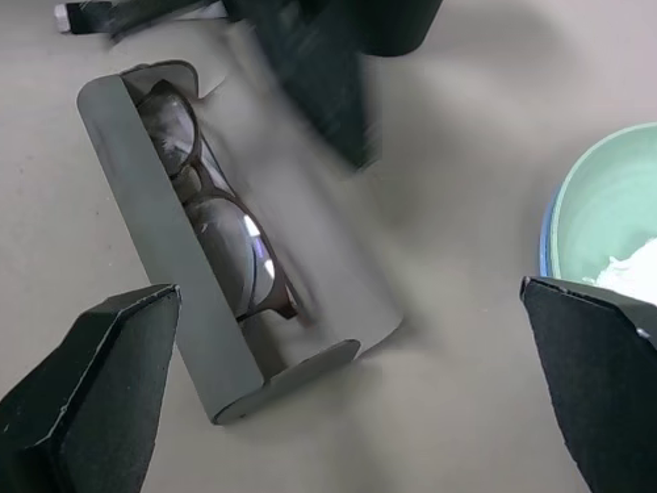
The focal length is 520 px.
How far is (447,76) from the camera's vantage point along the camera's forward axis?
0.30 metres

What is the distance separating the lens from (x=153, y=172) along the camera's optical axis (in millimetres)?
200

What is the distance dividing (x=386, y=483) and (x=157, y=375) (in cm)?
12.3

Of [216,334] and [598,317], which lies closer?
[598,317]

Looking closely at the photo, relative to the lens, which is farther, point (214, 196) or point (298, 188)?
point (298, 188)

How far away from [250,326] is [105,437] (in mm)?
134

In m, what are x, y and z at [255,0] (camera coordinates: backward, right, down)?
(-0.166, -0.024, -0.080)

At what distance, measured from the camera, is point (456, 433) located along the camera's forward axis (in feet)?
0.65

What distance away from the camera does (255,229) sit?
0.656 feet

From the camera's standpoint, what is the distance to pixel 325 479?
18.2 centimetres

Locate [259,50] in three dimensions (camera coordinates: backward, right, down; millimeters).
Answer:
(-170, -23, -65)

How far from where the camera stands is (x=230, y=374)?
0.547ft

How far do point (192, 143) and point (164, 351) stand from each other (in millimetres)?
137

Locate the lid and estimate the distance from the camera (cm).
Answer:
(298,232), 22.8 cm

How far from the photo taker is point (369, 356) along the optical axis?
20.7 centimetres

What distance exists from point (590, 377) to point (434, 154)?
0.643 feet

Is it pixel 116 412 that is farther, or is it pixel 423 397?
pixel 423 397

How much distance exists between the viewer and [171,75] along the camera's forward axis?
0.23 meters

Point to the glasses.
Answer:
(213, 232)
